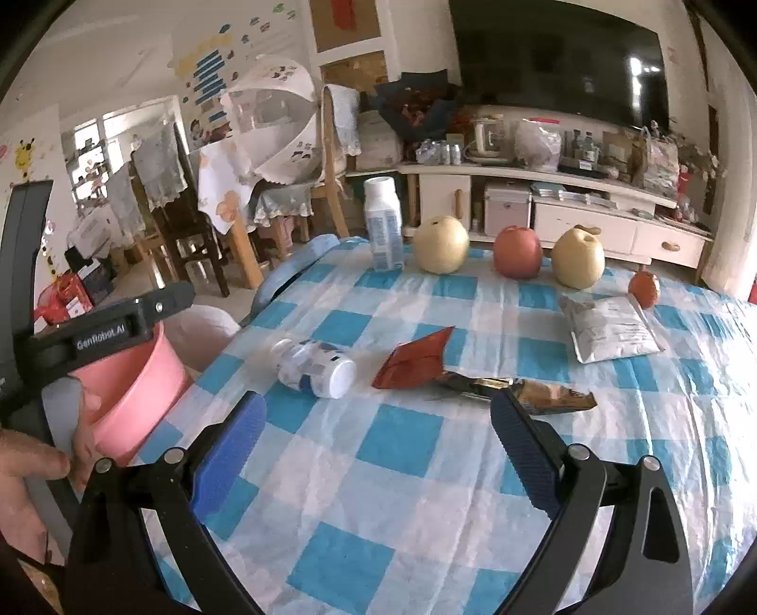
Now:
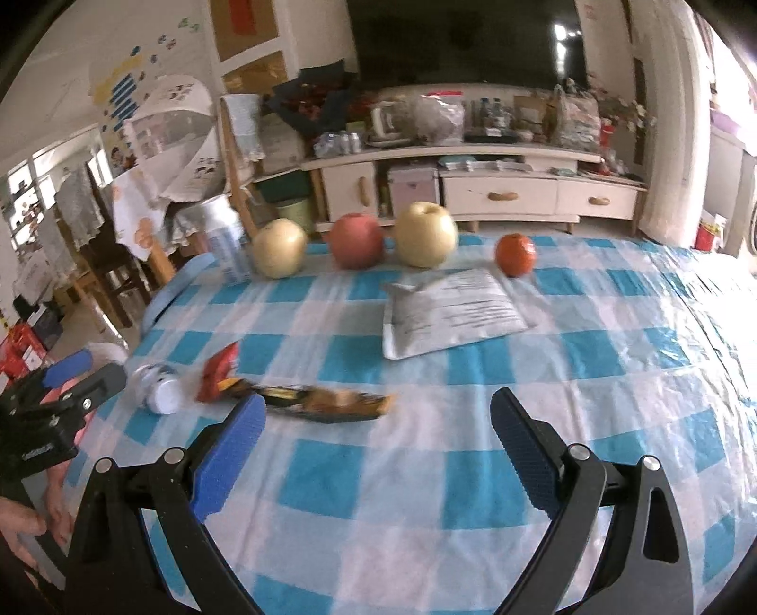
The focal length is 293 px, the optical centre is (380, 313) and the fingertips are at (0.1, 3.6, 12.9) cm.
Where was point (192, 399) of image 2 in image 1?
[366, 384]
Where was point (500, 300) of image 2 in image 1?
[641, 325]
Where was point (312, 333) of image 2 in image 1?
[497, 332]
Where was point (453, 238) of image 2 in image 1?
[603, 268]
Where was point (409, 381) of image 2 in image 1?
[591, 382]
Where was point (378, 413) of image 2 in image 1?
[590, 406]
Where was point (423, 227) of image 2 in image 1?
[586, 253]
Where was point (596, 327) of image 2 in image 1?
[699, 357]
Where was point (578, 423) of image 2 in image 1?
[695, 425]
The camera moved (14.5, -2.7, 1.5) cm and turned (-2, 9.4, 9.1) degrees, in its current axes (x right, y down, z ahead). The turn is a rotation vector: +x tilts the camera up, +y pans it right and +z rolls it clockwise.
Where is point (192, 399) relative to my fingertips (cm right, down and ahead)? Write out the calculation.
Match in image 1: (366, 384)
Lens distortion: too large to triangulate
Depth by eye ≈ 24.4 cm
Right of the camera ≈ -19.2 cm
Down from the camera ≈ 8.8 cm
Offset = (right, down, depth) - fingertips = (-19.2, 8.8, 24.4) - (0.1, 3.6, 12.9) = (-19.3, 5.2, 11.5) cm
Between the fingers? no
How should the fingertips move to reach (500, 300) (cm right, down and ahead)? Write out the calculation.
Match in image 1: (641, 325)
Lens distortion: too large to triangulate
Depth by eye ≈ 27.0 cm
Right of the camera ≈ 11.7 cm
Down from the camera ≈ -1.2 cm
Offset = (right, down, depth) - fingertips = (11.7, -1.2, 27.0) - (0.1, 3.6, 12.9) = (11.6, -4.8, 14.1) cm
Between the fingers? no
